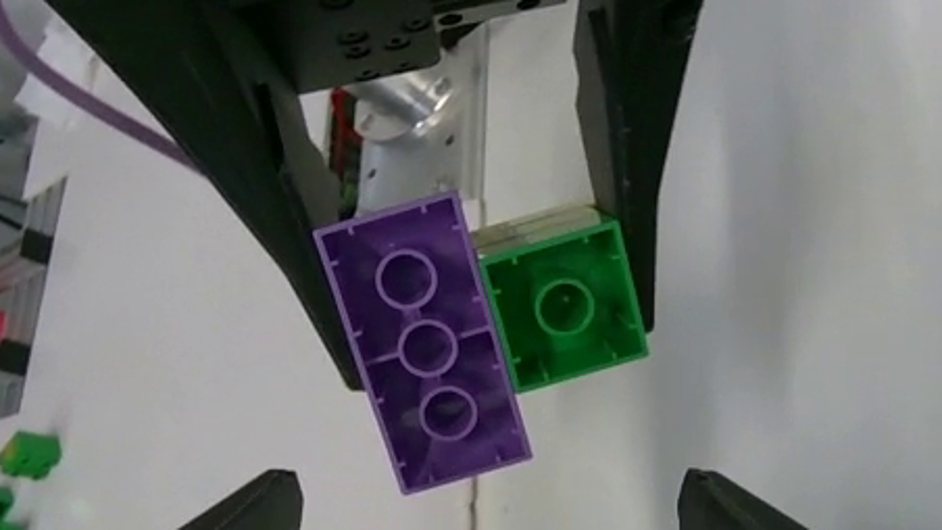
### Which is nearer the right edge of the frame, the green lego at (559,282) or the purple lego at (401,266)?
The green lego.

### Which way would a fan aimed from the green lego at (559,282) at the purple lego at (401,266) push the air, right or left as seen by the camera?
Left.

